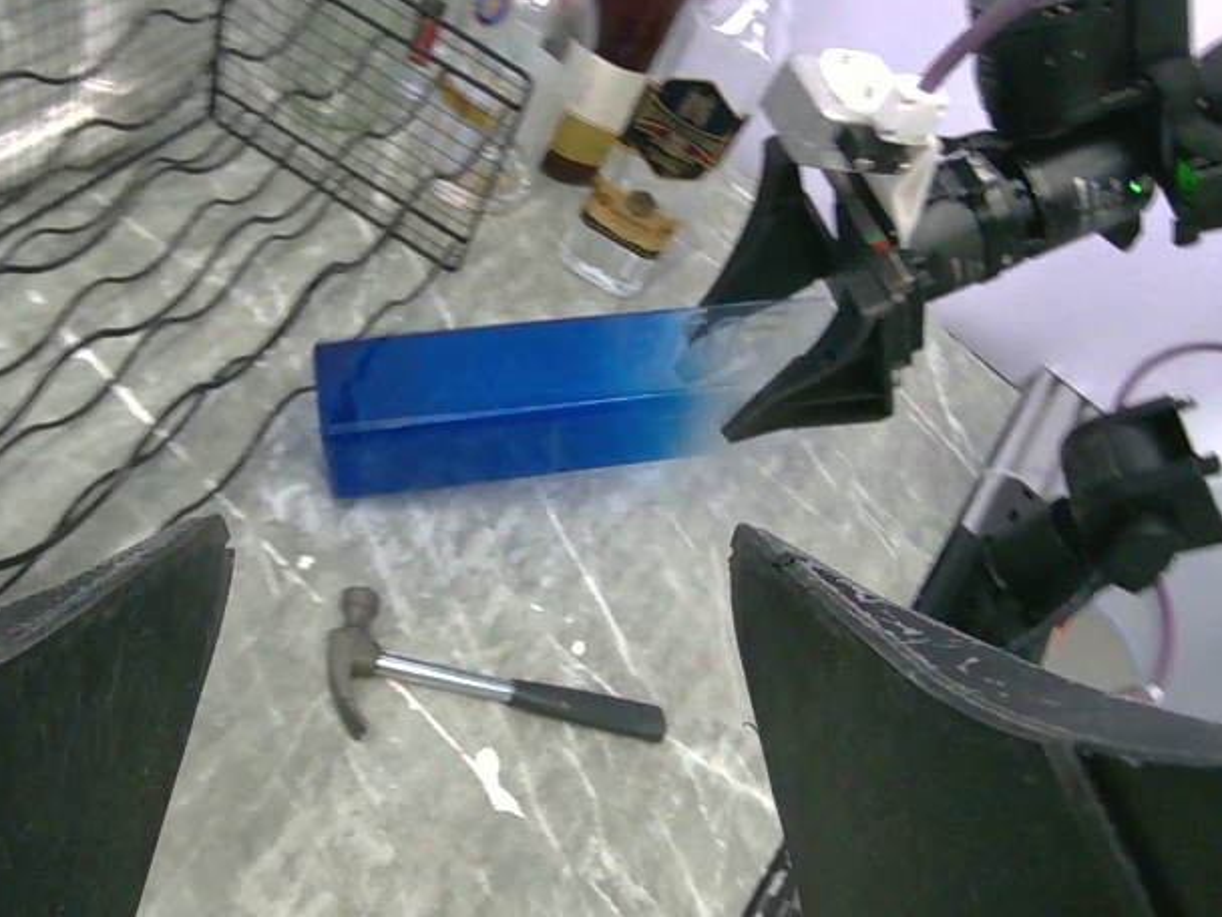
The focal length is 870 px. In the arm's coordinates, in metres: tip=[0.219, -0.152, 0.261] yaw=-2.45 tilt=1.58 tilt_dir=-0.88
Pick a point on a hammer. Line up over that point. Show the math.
Hammer: pixel (356, 660)
Where the gripper would land: (275, 879)
Error right in the picture ≈ 0.018 m
Error up in the picture ≈ 0.088 m
Picture right, in the arm's axes = (cos(yaw), sin(yaw)) = (cos(-2.45), sin(-2.45)) = (-0.770, -0.638)
Picture up, in the arm's axes = (-sin(yaw), cos(yaw)) = (0.638, -0.770)
Move = error right · picture right + error up · picture up = 0.018 · (-0.770, -0.638) + 0.088 · (0.638, -0.770) = (0.042, -0.079) m
Goal = tip + move = (0.219, -0.152) + (0.042, -0.079) = (0.261, -0.231) m
Distance to move = √(0.042² + (-0.079)²) = 0.089 m
Lined up already (within 0.02 m)? 0.089 ≥ 0.02, so no
